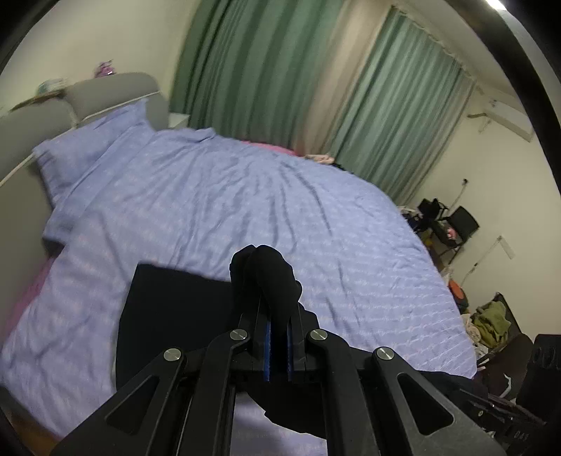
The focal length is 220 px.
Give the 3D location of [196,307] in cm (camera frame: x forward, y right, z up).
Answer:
(39.1, -16.2, -13.7)

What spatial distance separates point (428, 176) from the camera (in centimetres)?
258.3

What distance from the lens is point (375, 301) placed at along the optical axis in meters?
0.71

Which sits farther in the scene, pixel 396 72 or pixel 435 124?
pixel 435 124

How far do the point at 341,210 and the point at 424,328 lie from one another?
2.358 ft

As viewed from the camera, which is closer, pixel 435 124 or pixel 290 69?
pixel 290 69

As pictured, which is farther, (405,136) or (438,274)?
(405,136)

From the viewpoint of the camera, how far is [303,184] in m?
1.18

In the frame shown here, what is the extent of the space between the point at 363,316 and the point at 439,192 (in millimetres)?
2906

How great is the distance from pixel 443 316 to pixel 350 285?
61.2 cm

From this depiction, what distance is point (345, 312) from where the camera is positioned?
2.080ft

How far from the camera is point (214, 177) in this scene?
929mm

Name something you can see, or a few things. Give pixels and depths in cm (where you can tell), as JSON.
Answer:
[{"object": "grey headboard", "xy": [105, 95]}, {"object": "lavender bed cover", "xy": [245, 196], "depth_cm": 89.5}, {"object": "pillow", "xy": [88, 140]}, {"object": "green curtains", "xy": [267, 63], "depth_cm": 162.5}, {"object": "black pants", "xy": [168, 316], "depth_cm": 35.6}]

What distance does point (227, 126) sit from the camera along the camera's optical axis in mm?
2072

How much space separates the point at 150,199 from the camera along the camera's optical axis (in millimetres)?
581

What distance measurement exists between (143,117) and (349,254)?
3.951 feet

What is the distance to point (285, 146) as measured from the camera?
7.515 ft

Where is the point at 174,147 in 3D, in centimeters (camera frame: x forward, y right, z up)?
(81.3, -46.3, 40.2)
